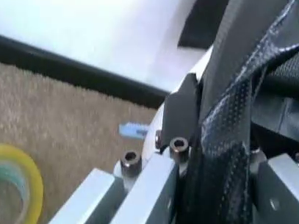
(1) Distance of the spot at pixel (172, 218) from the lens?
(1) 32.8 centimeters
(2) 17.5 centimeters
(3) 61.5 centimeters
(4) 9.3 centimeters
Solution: 4
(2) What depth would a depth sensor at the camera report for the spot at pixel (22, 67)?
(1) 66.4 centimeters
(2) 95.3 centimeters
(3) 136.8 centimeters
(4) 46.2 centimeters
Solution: 4
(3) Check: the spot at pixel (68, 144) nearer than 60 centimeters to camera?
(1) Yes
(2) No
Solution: 1
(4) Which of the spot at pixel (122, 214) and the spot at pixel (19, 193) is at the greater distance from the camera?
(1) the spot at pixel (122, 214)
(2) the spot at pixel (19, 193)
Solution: 2
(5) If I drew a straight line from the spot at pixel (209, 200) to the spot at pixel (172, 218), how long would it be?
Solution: 1.5 centimeters
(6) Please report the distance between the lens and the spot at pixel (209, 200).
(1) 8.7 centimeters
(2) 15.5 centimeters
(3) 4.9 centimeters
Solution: 1
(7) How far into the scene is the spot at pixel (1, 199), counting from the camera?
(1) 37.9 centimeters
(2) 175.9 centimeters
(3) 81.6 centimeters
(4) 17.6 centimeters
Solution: 1
